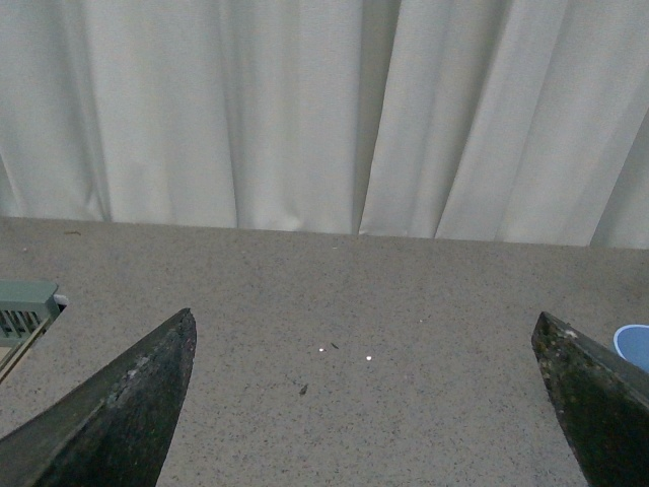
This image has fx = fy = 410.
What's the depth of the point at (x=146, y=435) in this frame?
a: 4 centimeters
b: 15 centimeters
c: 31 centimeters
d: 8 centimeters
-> d
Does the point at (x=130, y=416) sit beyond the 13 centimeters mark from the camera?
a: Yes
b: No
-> b
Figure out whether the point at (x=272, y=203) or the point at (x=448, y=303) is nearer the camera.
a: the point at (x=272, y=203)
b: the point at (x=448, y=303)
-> b
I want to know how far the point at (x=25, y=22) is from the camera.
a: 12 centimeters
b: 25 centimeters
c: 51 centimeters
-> c
